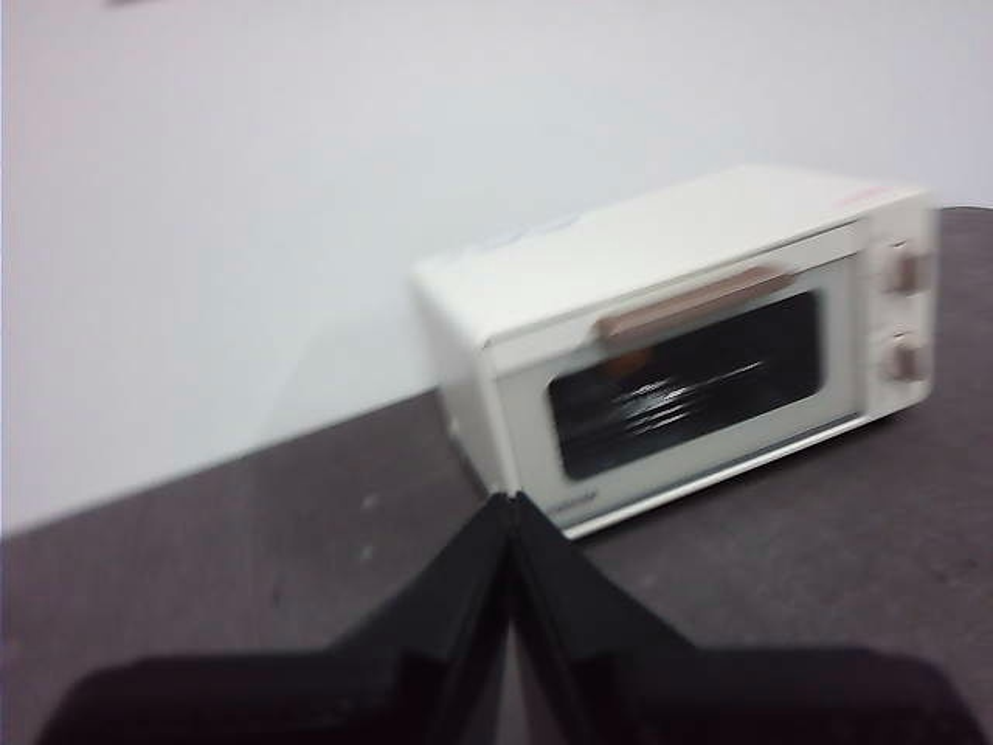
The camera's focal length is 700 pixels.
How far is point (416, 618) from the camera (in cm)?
8.6
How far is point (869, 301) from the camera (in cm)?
52.7
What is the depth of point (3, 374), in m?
0.662
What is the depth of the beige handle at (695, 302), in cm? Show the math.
True span ≈ 14.2 cm
Endpoints: (598, 335), (788, 271)
Apparent span = √((788 - 598)² + (335 - 271)²) = 200 px
Distance = focal length · true span / apparent span = 700 · 14.2 / 200 = 49.7 cm
